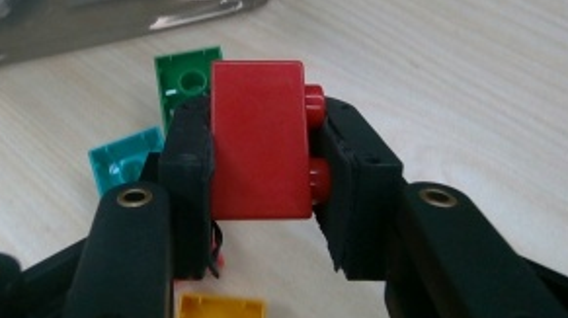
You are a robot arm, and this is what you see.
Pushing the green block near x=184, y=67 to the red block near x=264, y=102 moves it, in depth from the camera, closer
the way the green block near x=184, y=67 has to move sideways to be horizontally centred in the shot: right.
